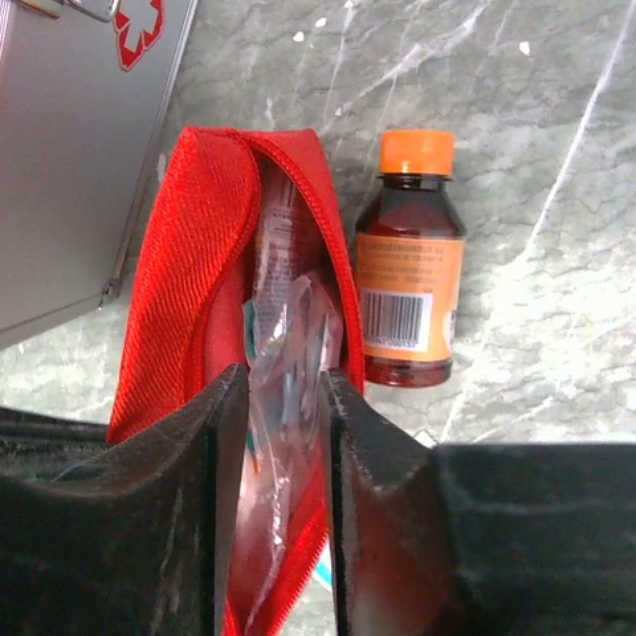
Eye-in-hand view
- The length of the orange cap is what? Answer in a sentence.
- My estimate is 27 millimeters.
- How wide must the gripper open to fit around the orange cap? Tell me briefly.
- Looks like 15 millimeters.
- depth of the orange cap
Answer in a sentence.
- It's about 194 millimeters away.
- What's the camera's distance to the open pouch? Answer in a sentence.
- The depth is 141 millimeters.
